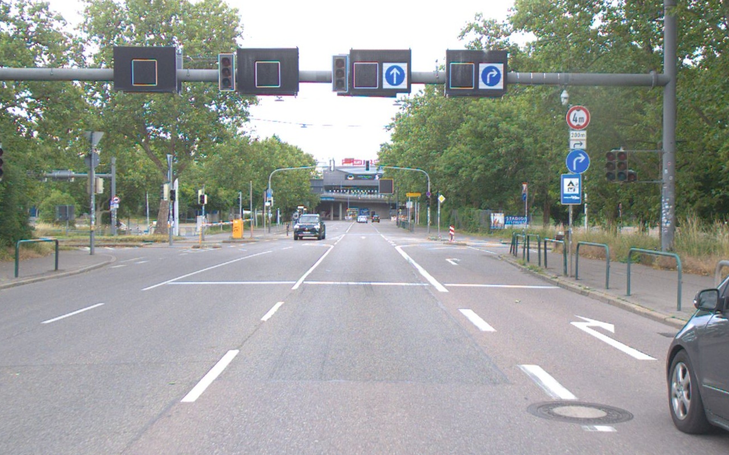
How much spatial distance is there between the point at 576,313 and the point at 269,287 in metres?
7.10

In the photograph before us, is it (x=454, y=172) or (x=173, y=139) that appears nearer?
(x=173, y=139)

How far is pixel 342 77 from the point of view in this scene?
26574 mm

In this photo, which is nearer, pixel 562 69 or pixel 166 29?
pixel 562 69

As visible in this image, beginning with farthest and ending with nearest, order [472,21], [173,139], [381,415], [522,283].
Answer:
[173,139]
[472,21]
[522,283]
[381,415]

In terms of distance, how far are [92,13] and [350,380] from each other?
54.4 meters

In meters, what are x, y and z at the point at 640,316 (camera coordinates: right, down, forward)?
(4.55, 1.40, 15.01)

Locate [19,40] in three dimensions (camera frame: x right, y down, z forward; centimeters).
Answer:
(-1232, -638, 3278)

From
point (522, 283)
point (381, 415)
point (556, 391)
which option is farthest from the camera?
point (522, 283)

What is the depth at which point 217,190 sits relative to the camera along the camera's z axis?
78.1m

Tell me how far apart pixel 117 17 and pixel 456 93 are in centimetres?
3507

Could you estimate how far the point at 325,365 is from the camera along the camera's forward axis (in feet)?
31.2

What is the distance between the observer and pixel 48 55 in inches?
1299

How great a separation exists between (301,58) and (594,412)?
20709 mm

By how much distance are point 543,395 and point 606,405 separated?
57 centimetres

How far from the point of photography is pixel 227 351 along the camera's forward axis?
34.2ft

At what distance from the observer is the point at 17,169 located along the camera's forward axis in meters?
29.9

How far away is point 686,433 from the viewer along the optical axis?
663cm

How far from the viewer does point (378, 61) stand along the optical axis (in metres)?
26.7

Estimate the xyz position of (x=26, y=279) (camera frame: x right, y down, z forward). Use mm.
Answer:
(-8071, 1195, 22001)

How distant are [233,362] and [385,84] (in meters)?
18.0

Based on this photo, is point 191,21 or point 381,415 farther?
point 191,21

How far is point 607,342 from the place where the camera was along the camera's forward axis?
11525mm
